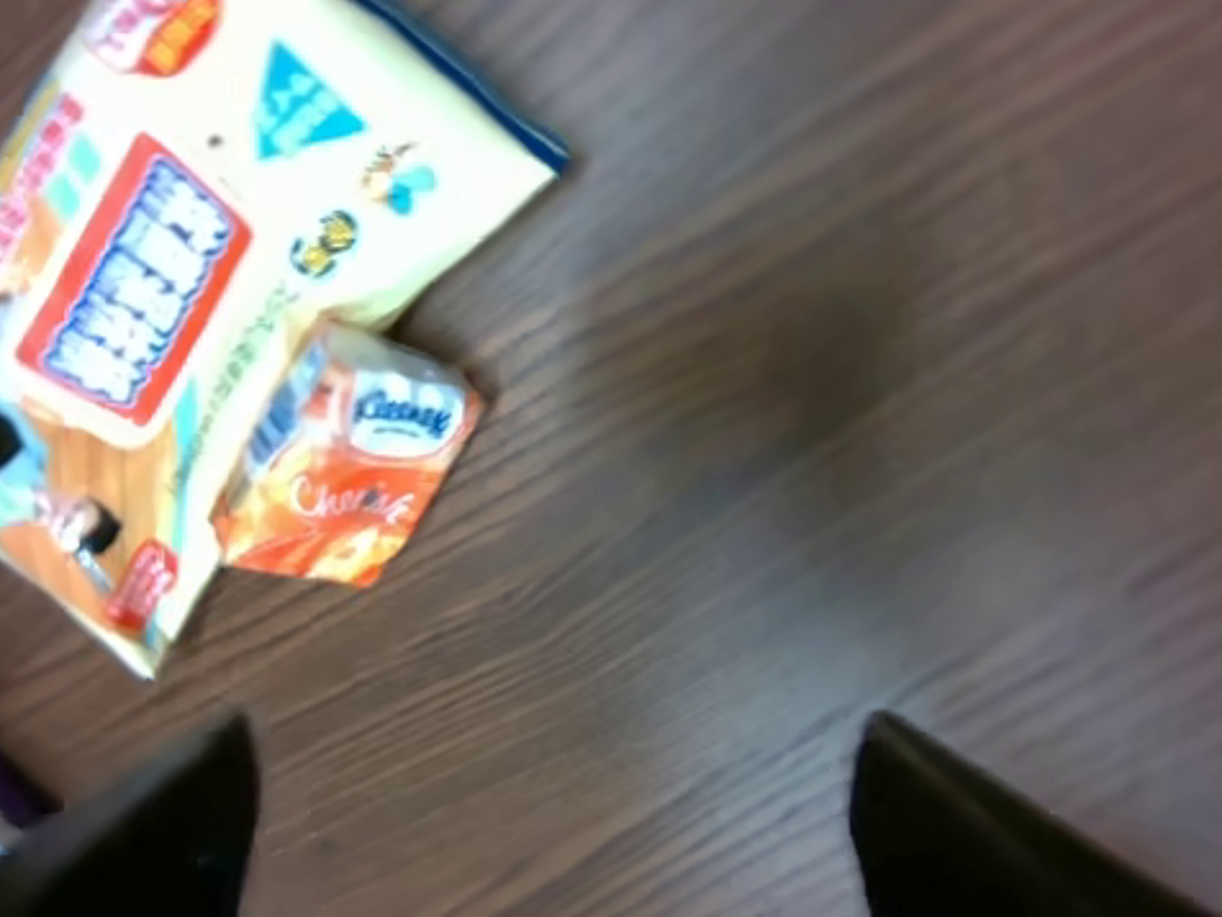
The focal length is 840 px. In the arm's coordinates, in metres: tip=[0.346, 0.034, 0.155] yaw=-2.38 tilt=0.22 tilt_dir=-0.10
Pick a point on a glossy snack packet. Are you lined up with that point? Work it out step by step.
Glossy snack packet: pixel (370, 417)
Going straight down, the gripper lands at: (631, 424)
Error right in the picture ≈ -0.069 m
Error up in the picture ≈ 0.009 m
Picture right, in the arm's axes = (cos(yaw), sin(yaw)) = (cos(-2.38), sin(-2.38)) = (-0.724, -0.690)
Picture up, in the arm's axes = (-sin(yaw), cos(yaw)) = (0.690, -0.724)
Move = error right × picture right + error up × picture up = -0.069 × (-0.724, -0.690) + 0.009 × (0.690, -0.724) = (0.056, 0.041) m
Goal = tip + move = (0.346, 0.034) + (0.056, 0.041) = (0.402, 0.075) m
Length of the move = √(0.056² + 0.041²) = 0.069 m
Lined up (within 0.02 m)? 0.069 ≥ 0.02, so no
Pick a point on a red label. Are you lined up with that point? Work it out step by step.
Red label: pixel (127, 312)
Going straight down, the gripper lands at: (631, 424)
Error right in the picture ≈ -0.148 m
Error up in the picture ≈ 0.035 m
Picture right, in the arm's axes = (cos(yaw), sin(yaw)) = (cos(-2.38), sin(-2.38)) = (-0.724, -0.690)
Picture up, in the arm's axes = (-sin(yaw), cos(yaw)) = (0.690, -0.724)
Move = error right × picture right + error up × picture up = -0.148 × (-0.724, -0.690) + 0.035 × (0.690, -0.724) = (0.131, 0.077) m
Goal = tip + move = (0.346, 0.034) + (0.131, 0.077) = (0.477, 0.111) m
Length of the move = √(0.131² + 0.077²) = 0.152 m
Lined up (within 0.02 m)? 0.152 ≥ 0.02, so no
